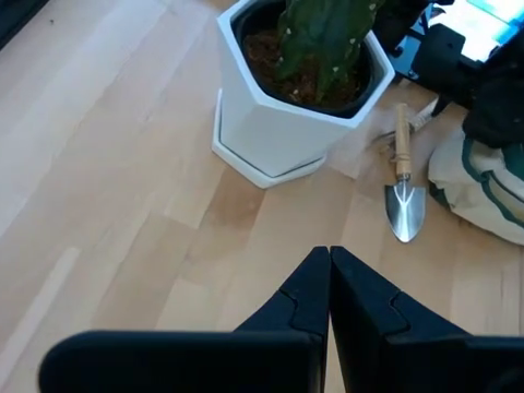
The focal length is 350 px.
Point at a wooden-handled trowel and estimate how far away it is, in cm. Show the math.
Location: (405, 197)
Edges: (399, 104), (408, 241)
Apparent span = sqrt((408 - 399)**2 + (241 - 104)**2) = 137 px
Physical span ~ 17.2 cm
Distance = focal length * physical span / apparent span = 350 * 17.2 / 137 = 43.9 cm
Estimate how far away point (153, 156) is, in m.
0.35
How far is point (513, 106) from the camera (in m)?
0.33
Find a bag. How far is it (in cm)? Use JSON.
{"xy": [502, 187], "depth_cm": 33.7}
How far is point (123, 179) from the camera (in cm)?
33.0
